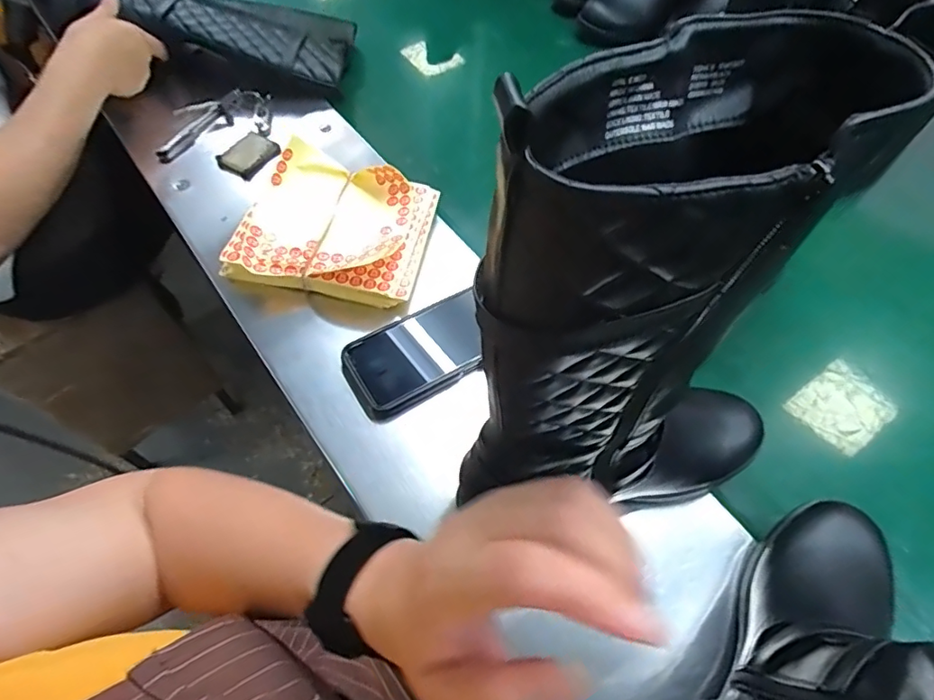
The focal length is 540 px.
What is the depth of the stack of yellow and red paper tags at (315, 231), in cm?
56.1
